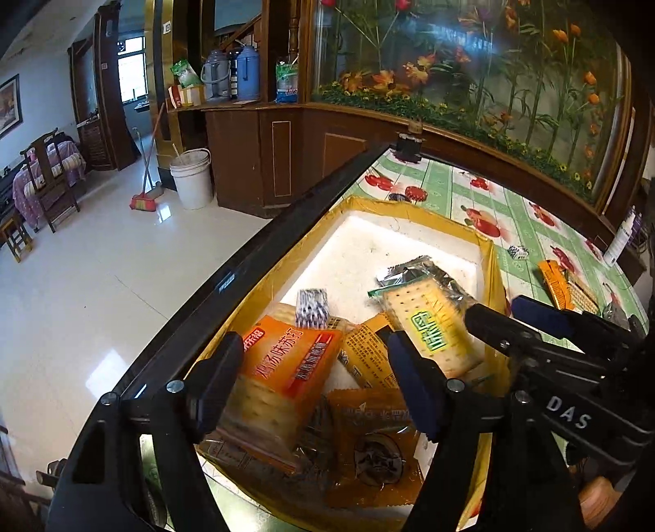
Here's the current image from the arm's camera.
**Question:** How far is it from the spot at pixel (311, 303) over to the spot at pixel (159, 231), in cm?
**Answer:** 173.2 cm.

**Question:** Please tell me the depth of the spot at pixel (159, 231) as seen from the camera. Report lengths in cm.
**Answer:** 149.2 cm.

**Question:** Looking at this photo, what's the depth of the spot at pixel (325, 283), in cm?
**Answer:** 23.4 cm.

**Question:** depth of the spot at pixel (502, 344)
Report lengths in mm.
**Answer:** 92 mm.

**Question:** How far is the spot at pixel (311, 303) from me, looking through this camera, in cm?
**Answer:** 16.1 cm.

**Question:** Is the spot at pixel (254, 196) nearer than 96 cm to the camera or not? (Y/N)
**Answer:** N.

